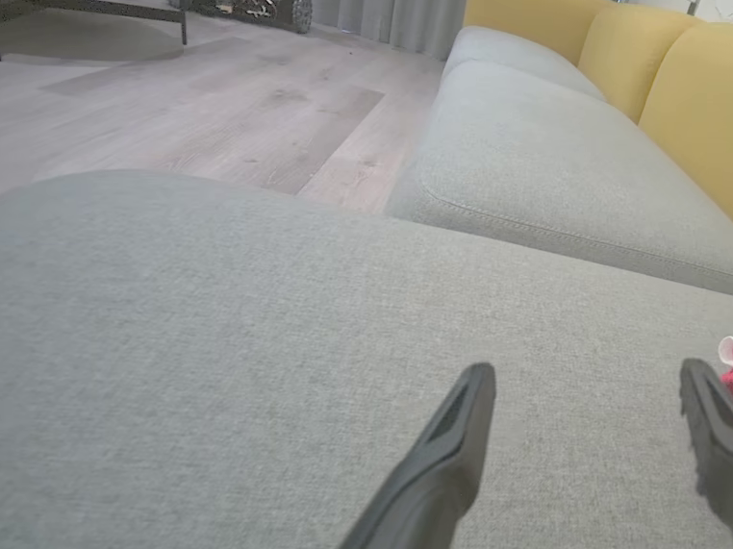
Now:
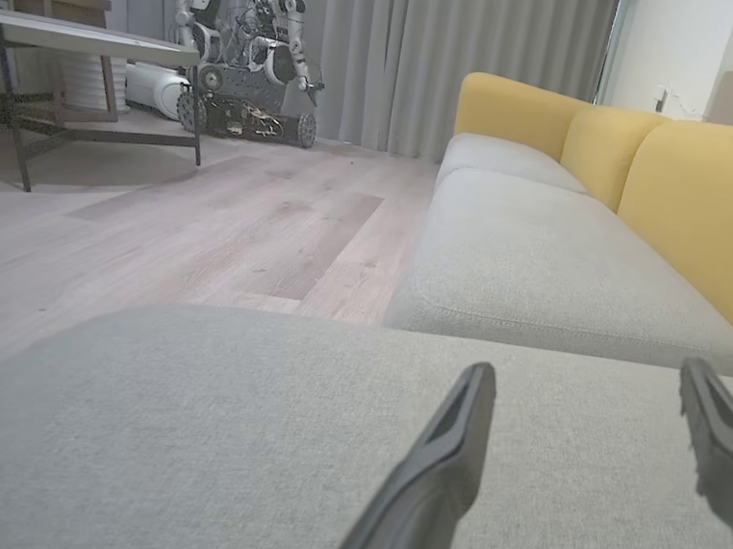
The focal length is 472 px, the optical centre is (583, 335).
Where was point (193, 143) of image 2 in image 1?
[179, 19]
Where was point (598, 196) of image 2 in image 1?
[618, 104]
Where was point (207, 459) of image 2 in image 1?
[169, 338]
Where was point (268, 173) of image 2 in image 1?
[260, 57]
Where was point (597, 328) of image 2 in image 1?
[619, 239]
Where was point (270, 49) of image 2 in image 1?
out of view
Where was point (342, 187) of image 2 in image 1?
[340, 79]
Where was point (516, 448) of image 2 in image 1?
[536, 354]
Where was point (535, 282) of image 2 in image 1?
[552, 183]
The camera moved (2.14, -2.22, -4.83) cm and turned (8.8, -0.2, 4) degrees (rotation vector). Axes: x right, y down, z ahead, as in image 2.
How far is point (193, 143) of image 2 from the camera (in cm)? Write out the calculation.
In image 1: (179, 19)
Lens distortion: too large to triangulate
Estimated depth ≈ 188.8 cm
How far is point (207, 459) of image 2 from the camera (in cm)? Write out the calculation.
In image 1: (169, 338)
Lens distortion: too large to triangulate
Estimated depth ≈ 25.4 cm
